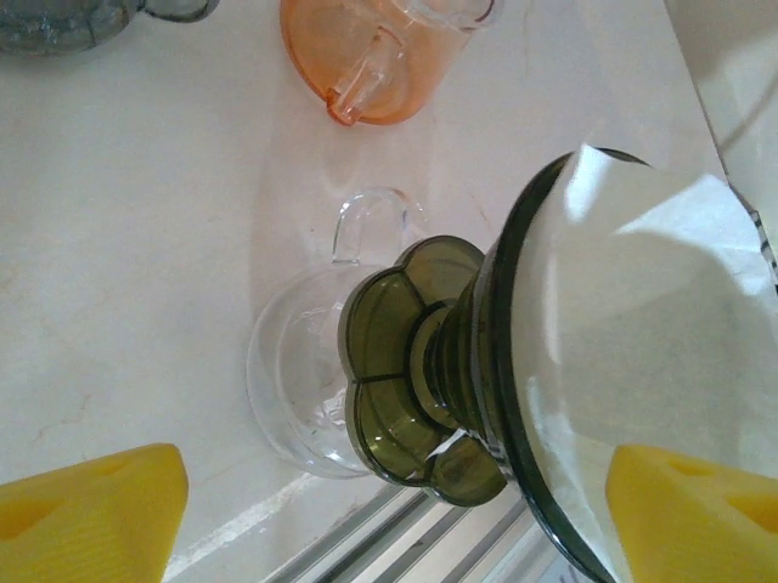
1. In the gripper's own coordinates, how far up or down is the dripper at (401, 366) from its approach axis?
2.1 cm down
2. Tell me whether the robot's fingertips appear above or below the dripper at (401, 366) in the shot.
below
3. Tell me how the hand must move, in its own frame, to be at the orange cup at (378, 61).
0.8 cm left, 7.2 cm up and 17.2 cm forward
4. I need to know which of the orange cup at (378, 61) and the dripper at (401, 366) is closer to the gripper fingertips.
dripper
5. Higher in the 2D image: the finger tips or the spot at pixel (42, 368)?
the spot at pixel (42, 368)
